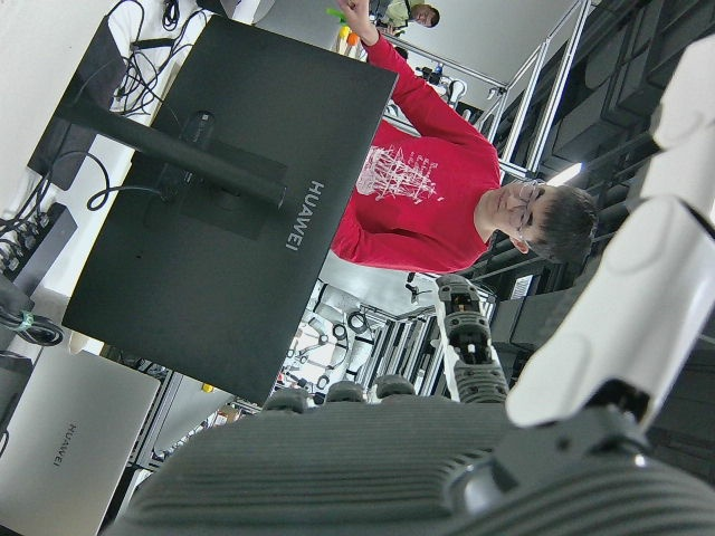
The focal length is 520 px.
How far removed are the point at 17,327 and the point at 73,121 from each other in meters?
0.28

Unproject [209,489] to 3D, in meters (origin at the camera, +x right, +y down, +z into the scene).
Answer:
(-0.025, 0.037, 0.087)

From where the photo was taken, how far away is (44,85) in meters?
0.54

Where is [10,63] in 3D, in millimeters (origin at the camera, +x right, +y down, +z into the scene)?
(-329, -197, 486)

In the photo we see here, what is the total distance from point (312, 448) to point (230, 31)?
86.1 centimetres

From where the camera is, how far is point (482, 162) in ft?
5.20

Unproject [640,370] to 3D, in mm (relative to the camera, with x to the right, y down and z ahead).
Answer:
(45, 16, 83)

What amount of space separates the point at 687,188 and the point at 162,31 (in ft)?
3.31

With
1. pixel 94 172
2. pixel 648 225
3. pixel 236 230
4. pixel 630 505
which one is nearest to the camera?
pixel 630 505

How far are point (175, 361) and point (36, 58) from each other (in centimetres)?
39.8

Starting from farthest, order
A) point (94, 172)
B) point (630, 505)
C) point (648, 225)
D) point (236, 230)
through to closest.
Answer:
point (94, 172) → point (236, 230) → point (648, 225) → point (630, 505)

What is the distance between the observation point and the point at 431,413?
109 mm

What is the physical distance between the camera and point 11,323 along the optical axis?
663 millimetres

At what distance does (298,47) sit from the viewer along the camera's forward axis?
81.5 cm

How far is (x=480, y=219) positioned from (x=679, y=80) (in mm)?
1452

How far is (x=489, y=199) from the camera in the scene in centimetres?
149.3

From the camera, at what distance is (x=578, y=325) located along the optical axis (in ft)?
0.30

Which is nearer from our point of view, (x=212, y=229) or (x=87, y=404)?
(x=212, y=229)

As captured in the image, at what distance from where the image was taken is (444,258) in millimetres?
1560

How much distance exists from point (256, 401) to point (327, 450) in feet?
2.11

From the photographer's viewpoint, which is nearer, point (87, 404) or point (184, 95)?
point (184, 95)

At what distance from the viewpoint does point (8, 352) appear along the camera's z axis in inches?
29.93

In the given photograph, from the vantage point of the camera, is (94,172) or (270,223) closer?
(270,223)
